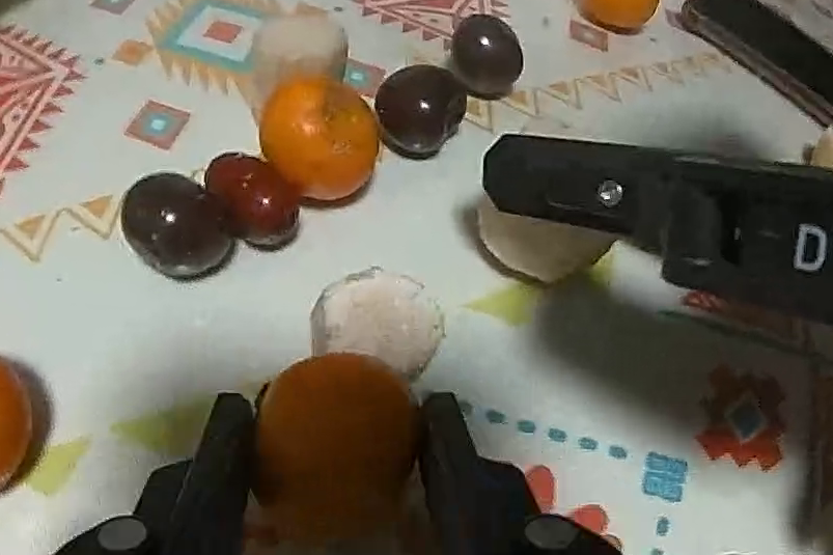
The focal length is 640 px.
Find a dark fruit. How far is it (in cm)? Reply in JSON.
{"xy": [172, 223], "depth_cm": 14.7}
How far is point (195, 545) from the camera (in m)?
0.08
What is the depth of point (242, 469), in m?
0.10
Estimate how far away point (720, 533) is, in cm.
12.6
